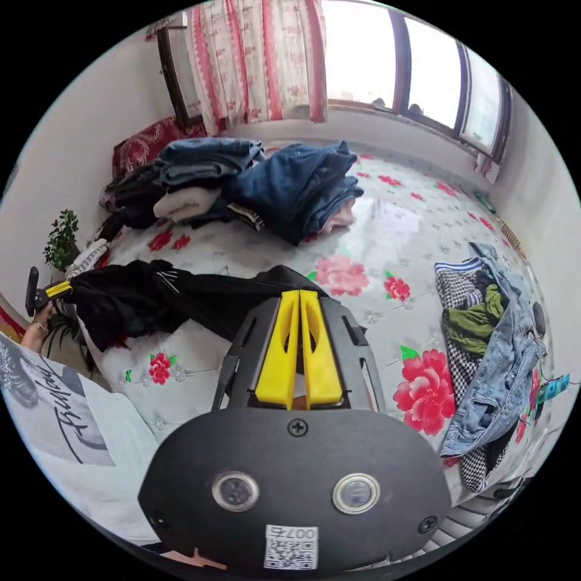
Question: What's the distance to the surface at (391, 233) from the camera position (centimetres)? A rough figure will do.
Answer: Approximately 49 cm.

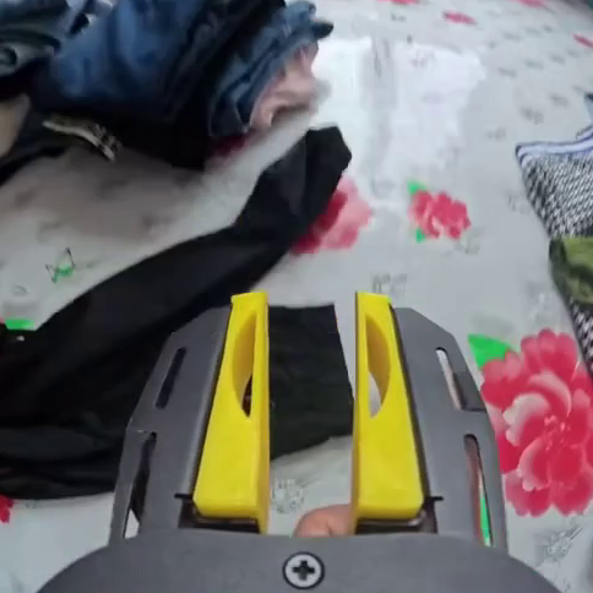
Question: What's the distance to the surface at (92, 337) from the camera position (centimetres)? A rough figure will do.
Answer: Approximately 29 cm.

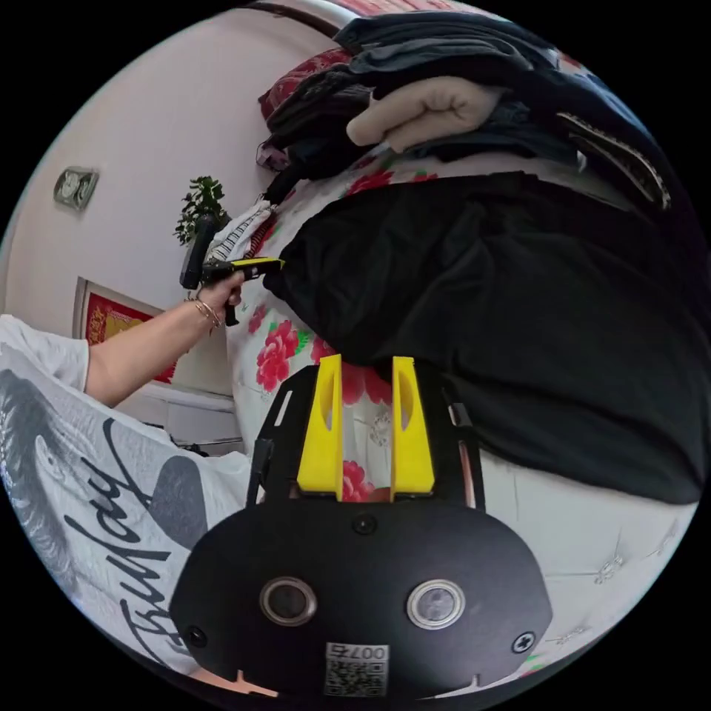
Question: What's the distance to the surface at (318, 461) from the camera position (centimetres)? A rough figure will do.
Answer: Approximately 7 cm.

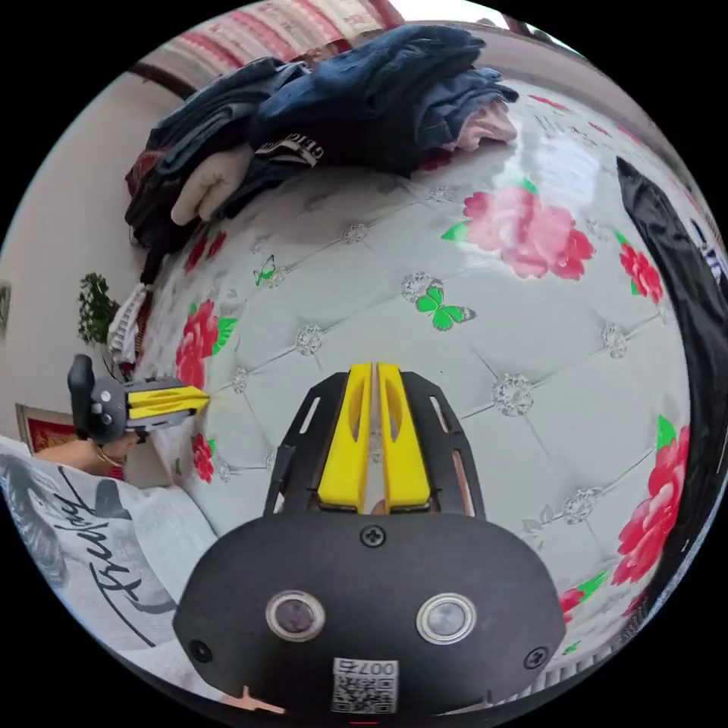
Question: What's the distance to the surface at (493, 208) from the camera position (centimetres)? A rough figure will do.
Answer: Approximately 15 cm.

